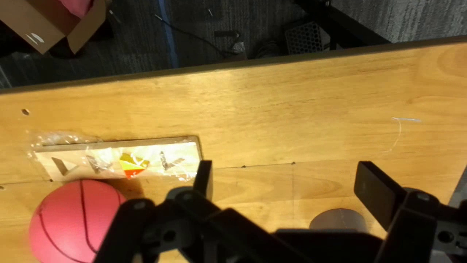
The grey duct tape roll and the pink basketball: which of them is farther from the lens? Probably the grey duct tape roll.
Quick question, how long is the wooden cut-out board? Approximately 21.9 cm.
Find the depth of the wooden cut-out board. I'd estimate 34.8 cm.
